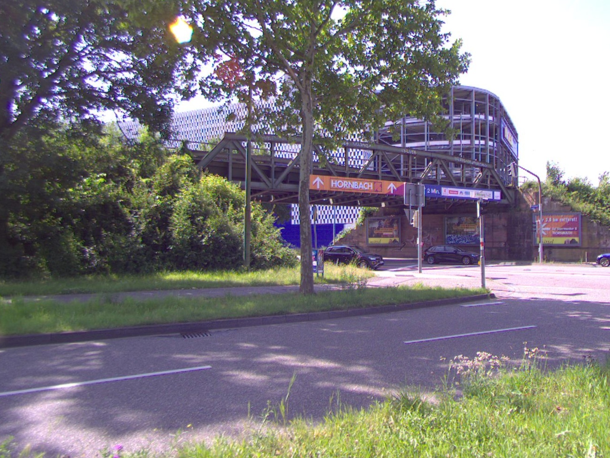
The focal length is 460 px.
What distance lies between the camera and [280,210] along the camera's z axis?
213ft

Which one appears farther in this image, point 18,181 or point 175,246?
point 175,246

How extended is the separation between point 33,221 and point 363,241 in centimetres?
3331

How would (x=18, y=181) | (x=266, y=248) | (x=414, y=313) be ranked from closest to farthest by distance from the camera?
(x=414, y=313)
(x=18, y=181)
(x=266, y=248)

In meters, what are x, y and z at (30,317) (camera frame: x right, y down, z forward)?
(-4.96, 1.55, 9.07)

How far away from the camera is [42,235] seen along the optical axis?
64.0 feet

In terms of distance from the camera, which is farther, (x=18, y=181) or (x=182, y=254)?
(x=182, y=254)

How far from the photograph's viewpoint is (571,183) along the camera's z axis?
135ft

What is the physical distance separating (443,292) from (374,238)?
35179 mm

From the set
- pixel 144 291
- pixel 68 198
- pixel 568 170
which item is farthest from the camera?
pixel 568 170

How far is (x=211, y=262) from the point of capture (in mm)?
21156

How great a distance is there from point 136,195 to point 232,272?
646 cm

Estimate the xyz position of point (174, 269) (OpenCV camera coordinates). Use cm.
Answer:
(-521, 160, 1948)

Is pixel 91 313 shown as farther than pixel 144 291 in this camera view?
No

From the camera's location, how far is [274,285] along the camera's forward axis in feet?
51.3

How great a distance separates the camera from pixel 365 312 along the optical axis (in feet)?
33.9

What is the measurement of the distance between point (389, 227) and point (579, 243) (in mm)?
17600

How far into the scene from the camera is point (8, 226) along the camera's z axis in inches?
738

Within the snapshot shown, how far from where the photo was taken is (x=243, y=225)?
2038cm

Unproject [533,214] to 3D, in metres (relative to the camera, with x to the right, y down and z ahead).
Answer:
(20.51, -1.23, 39.18)

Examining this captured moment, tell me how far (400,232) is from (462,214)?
6524 mm

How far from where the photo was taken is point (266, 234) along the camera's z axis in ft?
82.0

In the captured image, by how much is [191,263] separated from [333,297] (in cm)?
1126
